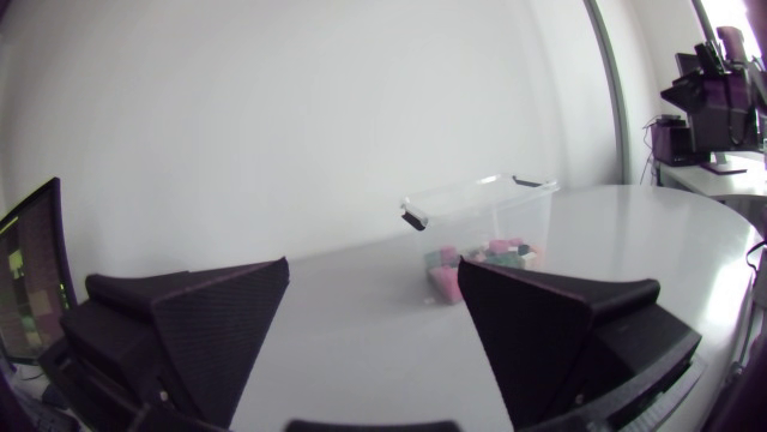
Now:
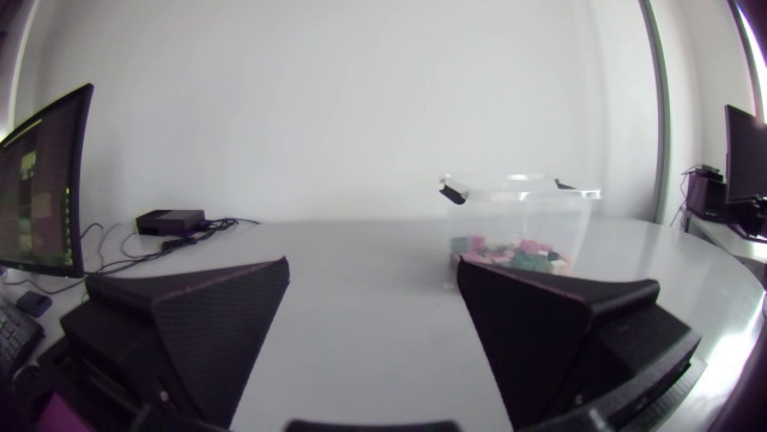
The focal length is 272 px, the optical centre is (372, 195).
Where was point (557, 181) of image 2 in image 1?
[515, 178]
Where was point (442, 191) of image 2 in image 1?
[404, 216]
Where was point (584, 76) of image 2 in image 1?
[526, 60]
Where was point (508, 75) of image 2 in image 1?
[451, 79]
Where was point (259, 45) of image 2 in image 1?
[206, 100]
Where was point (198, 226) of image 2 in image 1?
hidden
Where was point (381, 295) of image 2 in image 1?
[370, 323]
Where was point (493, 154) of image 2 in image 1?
[450, 159]
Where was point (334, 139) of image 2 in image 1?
[296, 179]
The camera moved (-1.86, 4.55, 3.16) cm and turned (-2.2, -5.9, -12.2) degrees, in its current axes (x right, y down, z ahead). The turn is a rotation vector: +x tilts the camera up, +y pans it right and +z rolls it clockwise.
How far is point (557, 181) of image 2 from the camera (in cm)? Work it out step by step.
In image 1: (515, 178)
Lens distortion: too large to triangulate
Estimated depth ~ 49.5 cm
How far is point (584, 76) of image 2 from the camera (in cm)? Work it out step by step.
In image 1: (526, 60)
Lens distortion: too large to triangulate
Estimated depth ~ 72.7 cm
